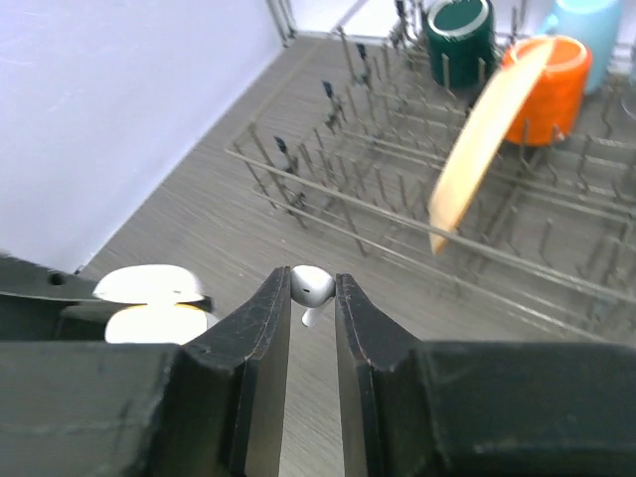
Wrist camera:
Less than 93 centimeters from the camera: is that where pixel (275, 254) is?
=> yes
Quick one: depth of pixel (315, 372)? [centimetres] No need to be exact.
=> The camera is 42 centimeters from pixel (315, 372).
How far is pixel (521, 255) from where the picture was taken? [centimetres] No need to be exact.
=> Depth: 42 centimeters.
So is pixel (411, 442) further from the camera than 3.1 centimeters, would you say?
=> yes
